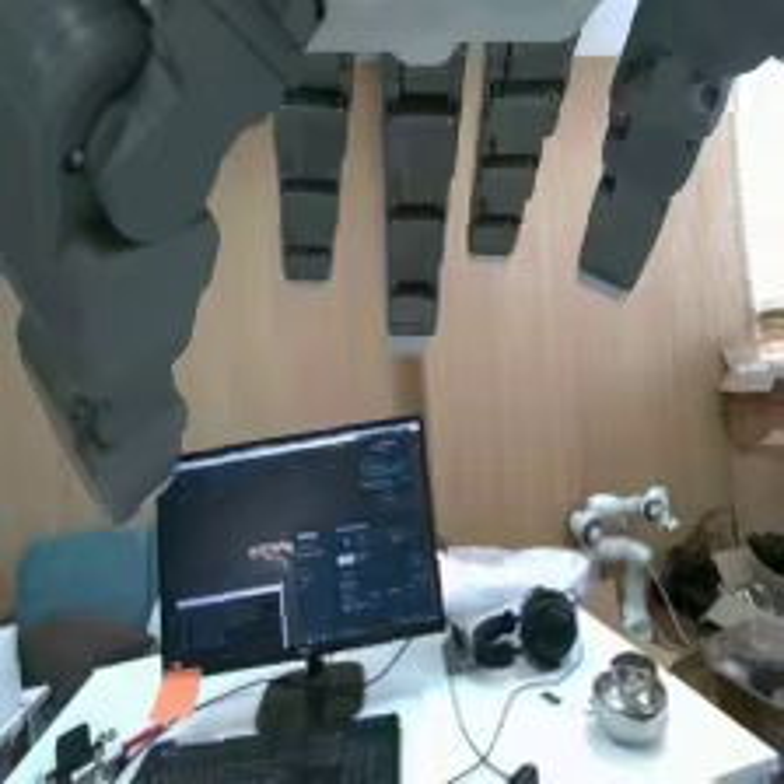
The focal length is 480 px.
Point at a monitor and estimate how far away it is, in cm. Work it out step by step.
Pixel: (313, 544)
Endpoints: (164, 571), (432, 542)
Span in the image = sqrt((432 - 164)^2 + (571 - 542)^2) = 270 px
True span: about 53.3 cm
Depth = focal length * true span / span in the image = 480 * 53.3 / 270 = 94.8 cm
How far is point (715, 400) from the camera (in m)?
3.044
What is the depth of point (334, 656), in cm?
108.7
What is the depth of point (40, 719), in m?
1.149
